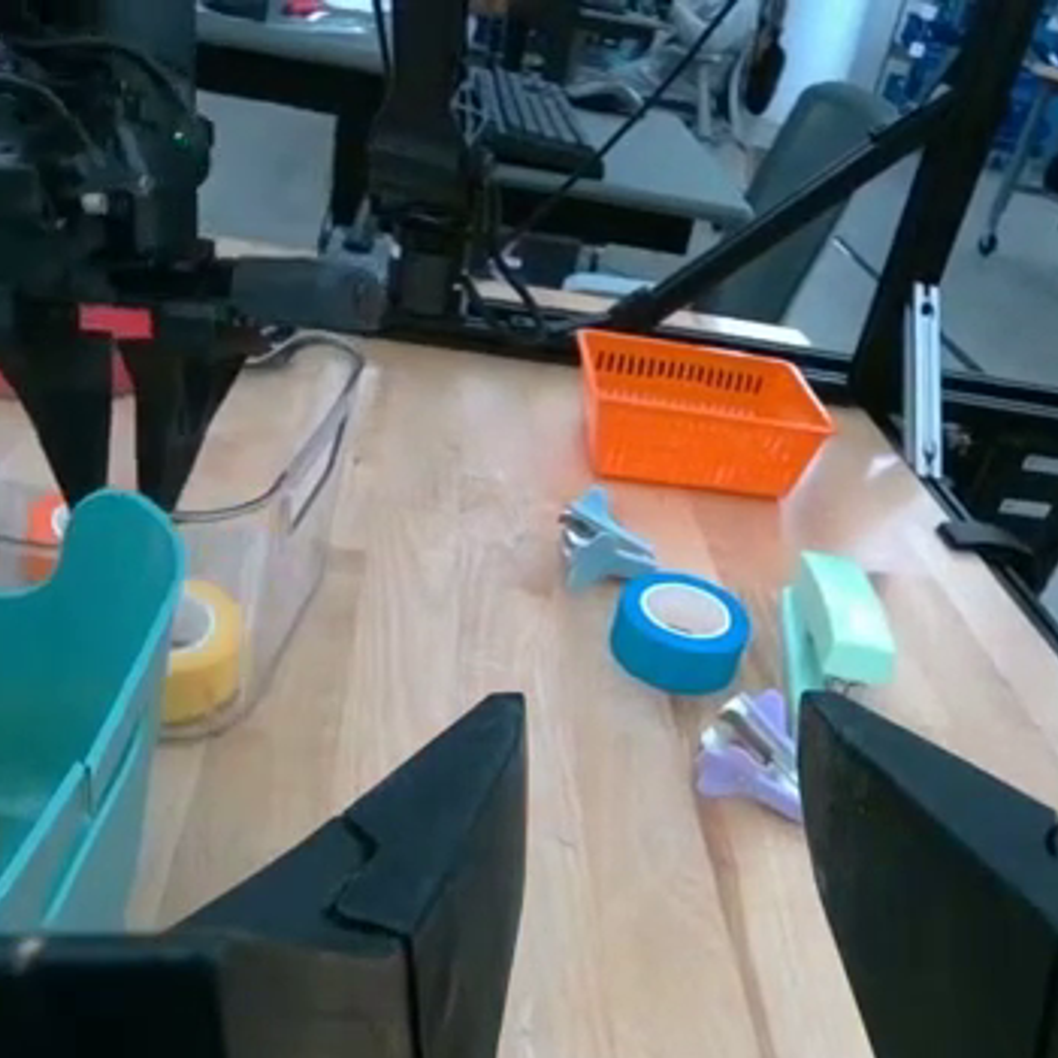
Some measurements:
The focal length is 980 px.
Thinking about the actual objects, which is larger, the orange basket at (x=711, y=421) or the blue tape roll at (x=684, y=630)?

The orange basket.

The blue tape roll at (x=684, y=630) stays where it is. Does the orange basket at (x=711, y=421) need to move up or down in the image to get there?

Down.

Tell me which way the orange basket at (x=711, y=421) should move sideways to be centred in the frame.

Left.

